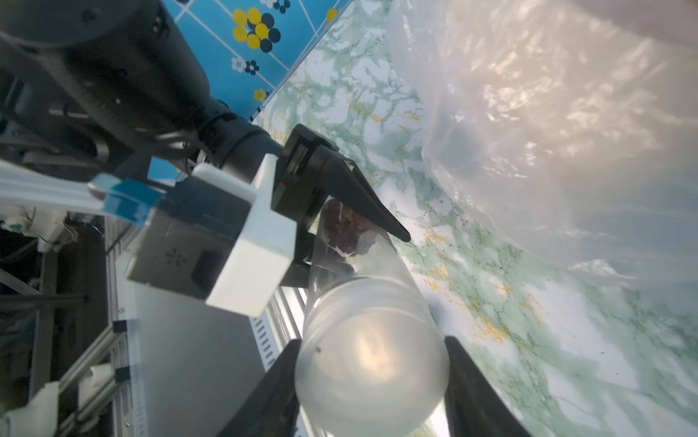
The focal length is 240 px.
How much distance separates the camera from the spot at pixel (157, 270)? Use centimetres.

Roughly 7.7 centimetres.

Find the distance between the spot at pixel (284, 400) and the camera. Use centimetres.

I'd say 7.4 centimetres.

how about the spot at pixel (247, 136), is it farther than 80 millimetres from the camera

yes

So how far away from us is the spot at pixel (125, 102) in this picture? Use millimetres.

Somewhere near 125 millimetres.

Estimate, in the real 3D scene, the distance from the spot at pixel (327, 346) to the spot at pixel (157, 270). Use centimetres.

Estimated: 5.9 centimetres.

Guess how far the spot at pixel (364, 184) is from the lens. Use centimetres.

Roughly 17.1 centimetres.

